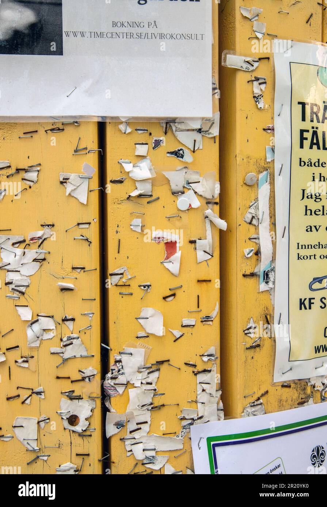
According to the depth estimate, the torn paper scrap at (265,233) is 39 cm from the camera.
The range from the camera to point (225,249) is 40 cm.
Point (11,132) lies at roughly 36 cm from the camera.
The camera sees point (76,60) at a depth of 35 cm.
